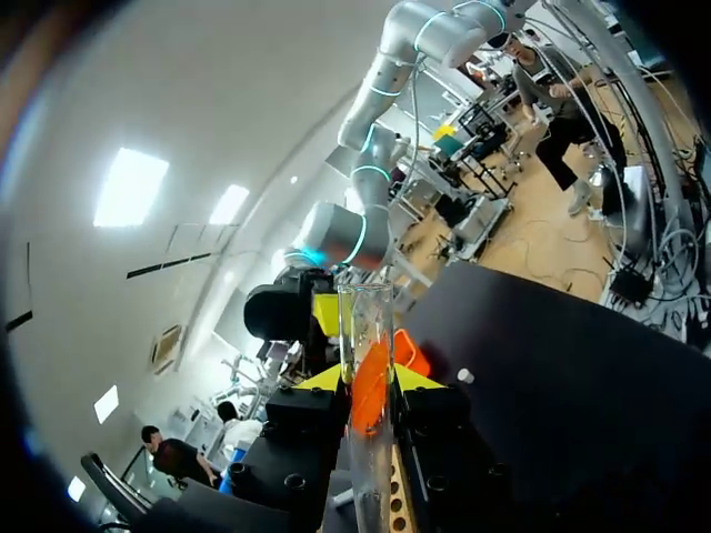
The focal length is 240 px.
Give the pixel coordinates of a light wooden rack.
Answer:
(396, 504)

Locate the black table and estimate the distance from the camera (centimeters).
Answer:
(556, 378), 22.2 centimeters

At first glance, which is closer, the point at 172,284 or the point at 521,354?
the point at 521,354

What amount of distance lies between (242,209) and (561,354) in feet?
12.91

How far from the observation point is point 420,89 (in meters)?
4.26

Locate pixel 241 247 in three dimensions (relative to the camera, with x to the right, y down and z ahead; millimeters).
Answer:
(-2353, -585, 3983)

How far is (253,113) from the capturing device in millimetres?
1808

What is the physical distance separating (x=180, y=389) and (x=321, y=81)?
605.4cm

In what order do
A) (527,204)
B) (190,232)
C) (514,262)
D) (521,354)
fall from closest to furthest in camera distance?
(521,354)
(514,262)
(527,204)
(190,232)

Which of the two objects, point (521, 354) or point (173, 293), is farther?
point (173, 293)

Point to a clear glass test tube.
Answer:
(367, 318)

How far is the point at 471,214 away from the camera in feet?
6.44

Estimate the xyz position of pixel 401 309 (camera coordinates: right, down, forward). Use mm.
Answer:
(387, 346, 2581)

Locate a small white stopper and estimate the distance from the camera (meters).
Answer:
(464, 378), 0.353 meters

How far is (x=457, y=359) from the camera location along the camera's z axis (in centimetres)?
43.5

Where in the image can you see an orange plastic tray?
[411,353]

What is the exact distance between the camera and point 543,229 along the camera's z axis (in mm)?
1404

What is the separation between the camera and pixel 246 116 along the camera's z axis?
1723 mm

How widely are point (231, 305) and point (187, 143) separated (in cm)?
484.6

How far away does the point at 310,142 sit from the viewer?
3.43 m

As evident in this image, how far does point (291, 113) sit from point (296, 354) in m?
2.99

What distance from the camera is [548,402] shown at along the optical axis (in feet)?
0.68
